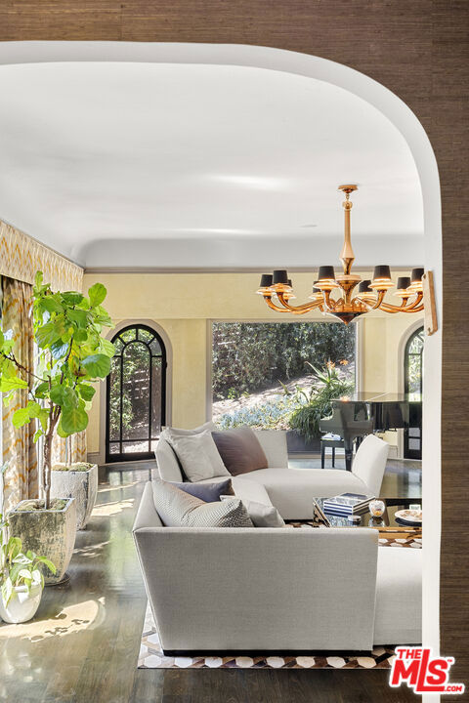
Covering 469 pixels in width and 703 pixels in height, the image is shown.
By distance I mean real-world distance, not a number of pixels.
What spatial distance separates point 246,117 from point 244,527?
218cm

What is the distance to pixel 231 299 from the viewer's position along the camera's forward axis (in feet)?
26.0

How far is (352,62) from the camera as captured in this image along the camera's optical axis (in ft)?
5.26

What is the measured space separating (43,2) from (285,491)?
4382 mm

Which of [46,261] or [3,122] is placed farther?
[46,261]

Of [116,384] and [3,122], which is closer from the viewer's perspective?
[3,122]

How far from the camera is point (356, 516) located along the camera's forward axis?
4.31 metres

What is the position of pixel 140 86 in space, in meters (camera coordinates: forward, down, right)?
(3.02, -1.26, -0.45)

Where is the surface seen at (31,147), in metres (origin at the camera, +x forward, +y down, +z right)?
(4.05, -1.30, -1.29)

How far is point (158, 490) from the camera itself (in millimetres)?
3398

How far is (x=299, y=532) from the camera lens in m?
3.03

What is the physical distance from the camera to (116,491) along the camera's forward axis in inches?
267

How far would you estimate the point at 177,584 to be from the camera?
10.2 ft

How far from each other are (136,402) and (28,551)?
14.8ft

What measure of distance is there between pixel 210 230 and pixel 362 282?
78.7 inches

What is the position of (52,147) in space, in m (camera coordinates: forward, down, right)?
(4.04, -1.30, -1.16)

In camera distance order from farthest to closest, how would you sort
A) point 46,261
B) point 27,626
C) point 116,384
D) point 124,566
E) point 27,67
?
point 116,384 → point 46,261 → point 124,566 → point 27,626 → point 27,67

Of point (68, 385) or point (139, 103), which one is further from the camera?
point (68, 385)

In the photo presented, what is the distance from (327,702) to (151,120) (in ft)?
9.99

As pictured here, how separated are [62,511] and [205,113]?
262cm

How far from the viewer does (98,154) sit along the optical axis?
165 inches

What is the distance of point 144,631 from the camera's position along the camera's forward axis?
11.5 feet

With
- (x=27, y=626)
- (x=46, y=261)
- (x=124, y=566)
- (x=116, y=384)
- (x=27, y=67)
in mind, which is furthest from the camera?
(x=116, y=384)
